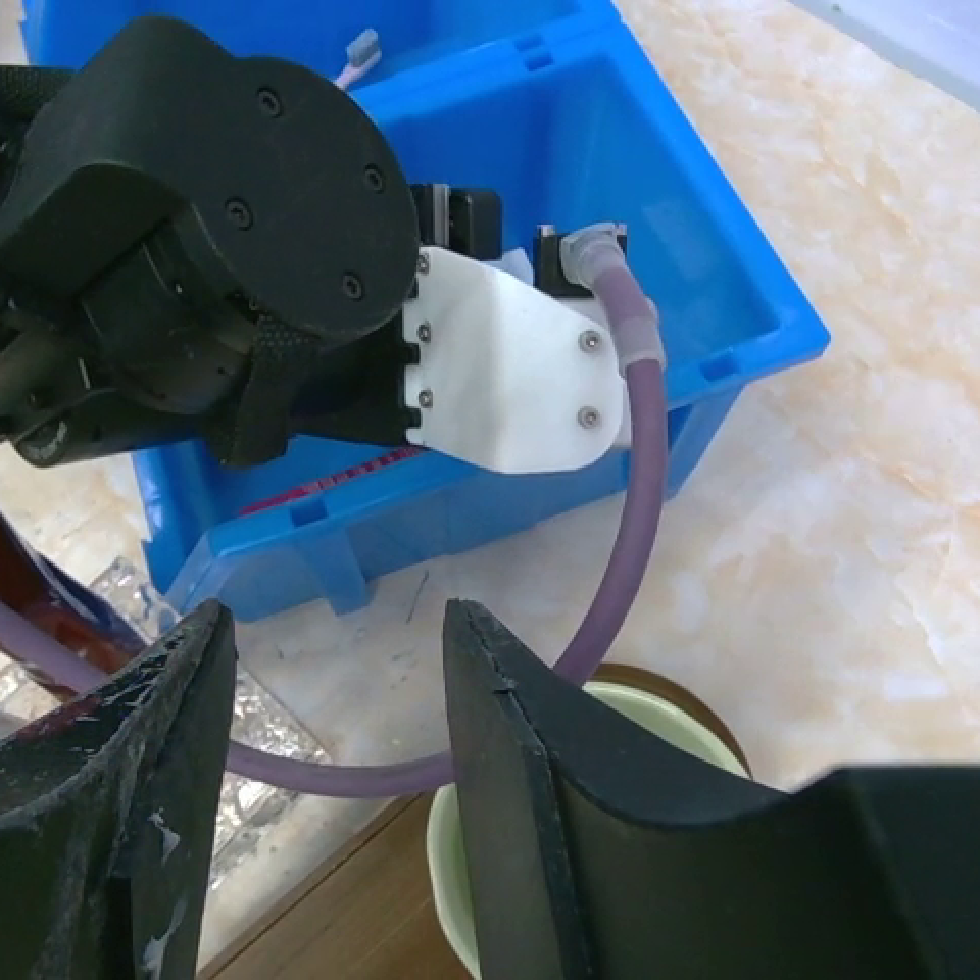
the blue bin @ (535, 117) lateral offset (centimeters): right: 7.2
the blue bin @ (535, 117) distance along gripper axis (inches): 10.2
